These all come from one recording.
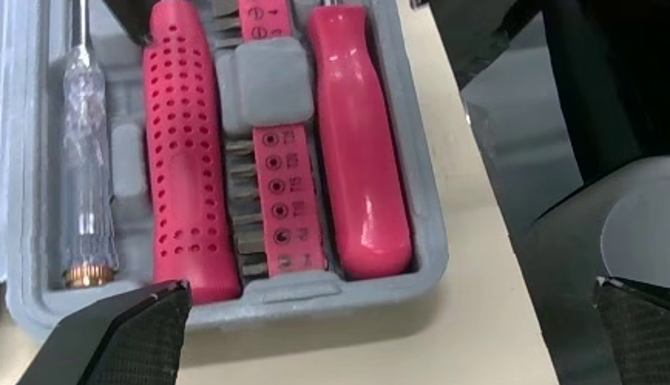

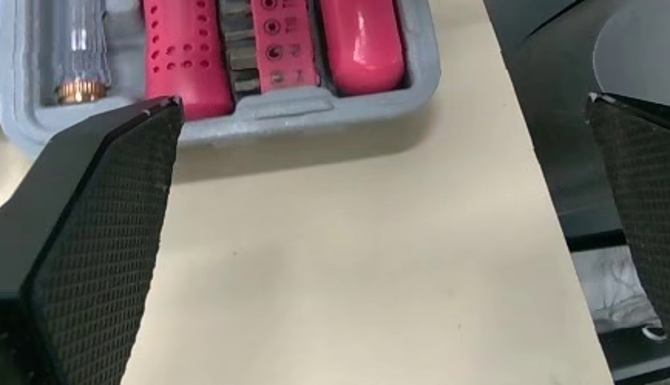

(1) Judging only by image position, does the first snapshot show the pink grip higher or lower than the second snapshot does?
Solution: Lower
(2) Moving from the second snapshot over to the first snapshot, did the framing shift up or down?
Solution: Up
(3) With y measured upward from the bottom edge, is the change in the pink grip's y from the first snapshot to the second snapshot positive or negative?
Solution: Positive
